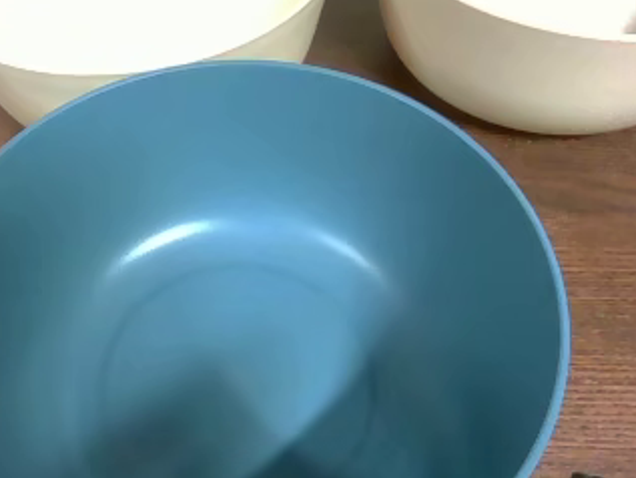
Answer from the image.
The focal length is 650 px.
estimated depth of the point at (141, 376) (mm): 216
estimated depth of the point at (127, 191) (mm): 228
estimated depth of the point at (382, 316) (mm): 234
